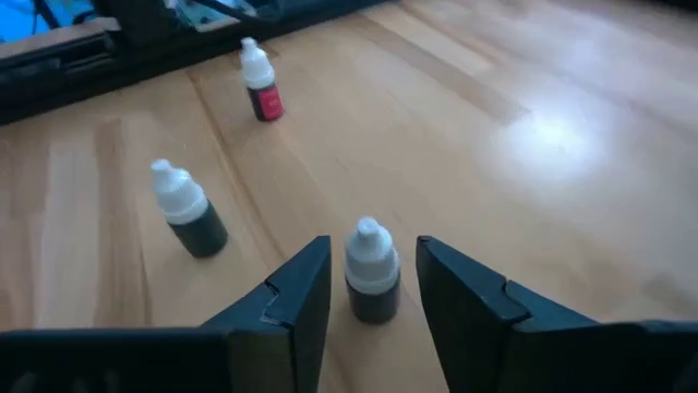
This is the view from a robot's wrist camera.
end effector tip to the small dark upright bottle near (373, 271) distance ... 0.2 in.
